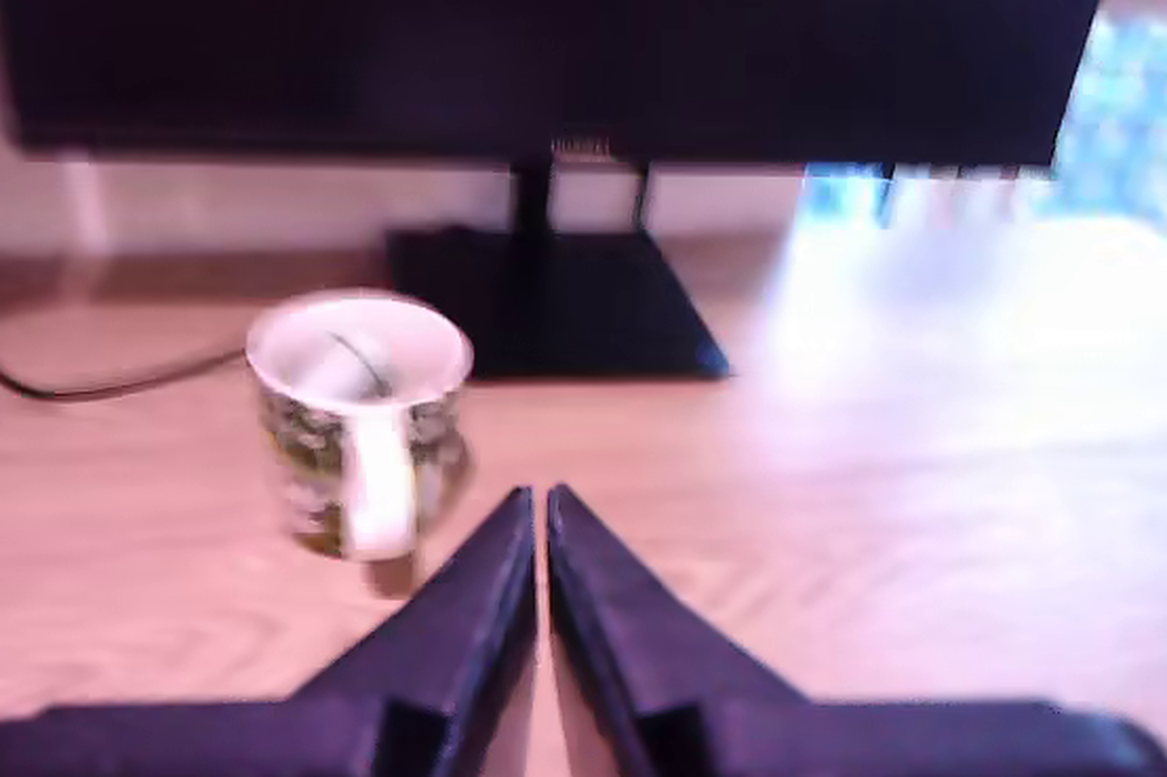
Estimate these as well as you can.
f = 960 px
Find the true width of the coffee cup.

7.1 centimetres

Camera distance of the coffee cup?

33.7 centimetres

